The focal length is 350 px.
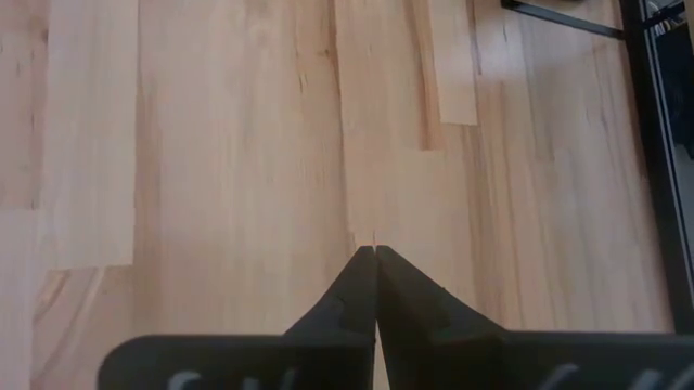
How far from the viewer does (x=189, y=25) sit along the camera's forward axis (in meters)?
0.238

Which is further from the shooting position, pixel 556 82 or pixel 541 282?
pixel 556 82

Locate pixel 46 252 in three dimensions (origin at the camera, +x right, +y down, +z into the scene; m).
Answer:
(-0.164, 0.031, 0.193)

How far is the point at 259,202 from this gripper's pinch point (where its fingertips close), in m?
0.148

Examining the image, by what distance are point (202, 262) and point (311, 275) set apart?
73 millimetres

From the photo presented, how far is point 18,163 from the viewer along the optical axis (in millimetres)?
194

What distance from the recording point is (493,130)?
329mm

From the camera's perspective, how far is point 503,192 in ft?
1.061

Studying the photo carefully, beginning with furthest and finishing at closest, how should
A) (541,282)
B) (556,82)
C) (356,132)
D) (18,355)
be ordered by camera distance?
(556,82) > (541,282) > (356,132) > (18,355)

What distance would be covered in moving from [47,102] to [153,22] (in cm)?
8.1

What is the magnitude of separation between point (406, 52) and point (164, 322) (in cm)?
27.3

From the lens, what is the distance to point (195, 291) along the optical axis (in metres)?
0.218

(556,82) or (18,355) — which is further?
(556,82)

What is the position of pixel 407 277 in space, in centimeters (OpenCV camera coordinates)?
(1.5, 1.9, 8.2)

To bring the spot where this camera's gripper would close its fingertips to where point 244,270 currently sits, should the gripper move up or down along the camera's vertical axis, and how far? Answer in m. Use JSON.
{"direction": "down", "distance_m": 0.030}

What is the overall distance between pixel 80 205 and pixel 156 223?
0.135 feet

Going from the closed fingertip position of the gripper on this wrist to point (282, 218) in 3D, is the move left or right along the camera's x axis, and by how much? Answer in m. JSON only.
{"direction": "left", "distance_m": 0.053}

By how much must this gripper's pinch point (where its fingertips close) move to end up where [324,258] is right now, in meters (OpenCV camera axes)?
(-0.024, 0.025, 0.143)

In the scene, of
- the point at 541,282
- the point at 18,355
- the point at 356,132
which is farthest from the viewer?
the point at 541,282

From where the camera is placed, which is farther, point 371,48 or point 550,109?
point 550,109

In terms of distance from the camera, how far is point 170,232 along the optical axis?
0.217 meters

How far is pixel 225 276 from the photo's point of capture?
0.225 meters

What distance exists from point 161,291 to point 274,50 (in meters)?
0.182

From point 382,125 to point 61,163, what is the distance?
214 millimetres

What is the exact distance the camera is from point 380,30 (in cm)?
29.6

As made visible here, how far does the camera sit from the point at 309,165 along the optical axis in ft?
0.841

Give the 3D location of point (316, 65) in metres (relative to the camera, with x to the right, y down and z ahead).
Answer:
(-0.021, -0.100, 0.269)
